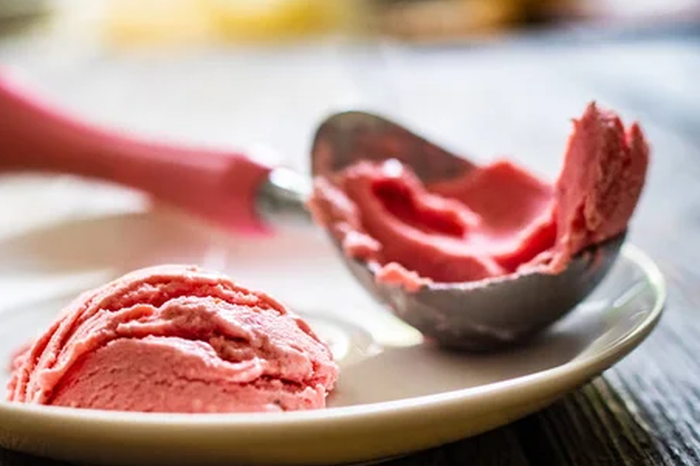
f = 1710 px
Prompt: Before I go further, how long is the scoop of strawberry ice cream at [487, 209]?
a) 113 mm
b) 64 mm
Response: b) 64 mm

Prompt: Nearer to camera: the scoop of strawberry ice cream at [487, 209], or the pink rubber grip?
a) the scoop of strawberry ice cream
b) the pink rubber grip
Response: a) the scoop of strawberry ice cream

